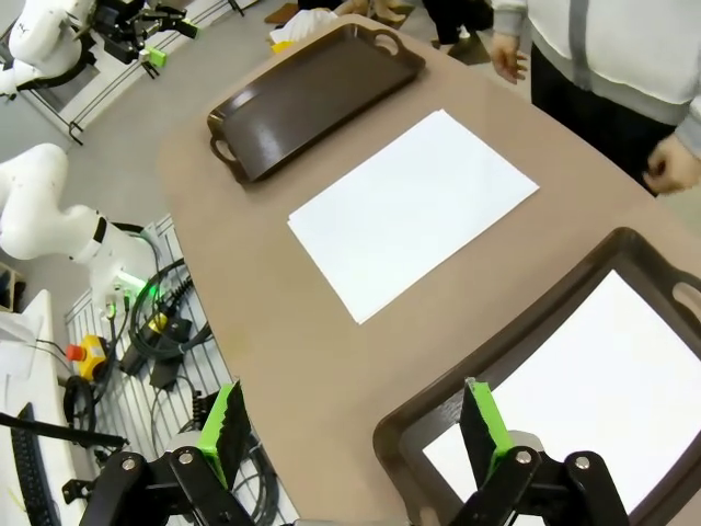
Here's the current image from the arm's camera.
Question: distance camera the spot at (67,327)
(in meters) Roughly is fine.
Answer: about 0.90 meters

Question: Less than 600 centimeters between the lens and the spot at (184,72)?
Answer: yes

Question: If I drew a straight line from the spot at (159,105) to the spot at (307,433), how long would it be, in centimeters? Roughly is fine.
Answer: about 333 centimeters

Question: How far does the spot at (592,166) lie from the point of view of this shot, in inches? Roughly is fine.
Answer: about 18 inches

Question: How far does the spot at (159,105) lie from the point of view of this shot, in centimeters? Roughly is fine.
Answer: about 288 centimeters

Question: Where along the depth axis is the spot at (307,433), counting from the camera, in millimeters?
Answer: about 440 millimeters

